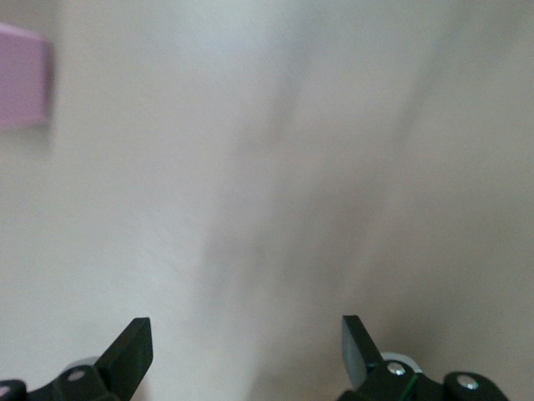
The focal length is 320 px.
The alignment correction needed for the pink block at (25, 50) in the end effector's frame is 150 millimeters left and 153 millimeters up.
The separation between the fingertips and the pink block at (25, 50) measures 225 millimeters.
